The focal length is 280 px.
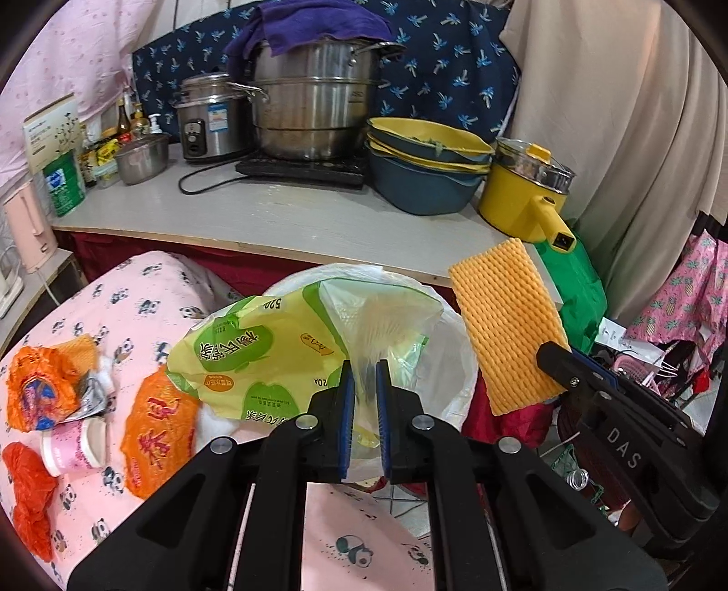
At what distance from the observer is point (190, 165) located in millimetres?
621

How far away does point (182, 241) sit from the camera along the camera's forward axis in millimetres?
380

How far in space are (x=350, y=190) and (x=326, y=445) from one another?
0.52m

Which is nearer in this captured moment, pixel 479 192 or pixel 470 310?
pixel 470 310

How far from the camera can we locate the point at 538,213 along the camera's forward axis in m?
0.37

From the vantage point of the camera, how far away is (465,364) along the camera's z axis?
0.882 feet

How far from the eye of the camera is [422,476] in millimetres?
64

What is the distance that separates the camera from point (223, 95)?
503 mm

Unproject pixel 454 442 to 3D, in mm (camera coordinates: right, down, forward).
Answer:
(25, 41, 67)

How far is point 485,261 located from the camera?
209 millimetres

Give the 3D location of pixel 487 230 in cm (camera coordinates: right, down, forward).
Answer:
(22.4, -11.8, 47.2)

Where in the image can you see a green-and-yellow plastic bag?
[255,350]

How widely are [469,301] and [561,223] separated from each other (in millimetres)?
259

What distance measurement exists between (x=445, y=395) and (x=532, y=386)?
0.539 ft

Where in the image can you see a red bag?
(27,491)

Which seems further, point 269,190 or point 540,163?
point 269,190

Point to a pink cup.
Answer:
[74, 445]

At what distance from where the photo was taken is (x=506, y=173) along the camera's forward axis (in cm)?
41.4

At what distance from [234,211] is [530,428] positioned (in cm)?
87.7

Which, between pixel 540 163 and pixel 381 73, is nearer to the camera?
pixel 540 163
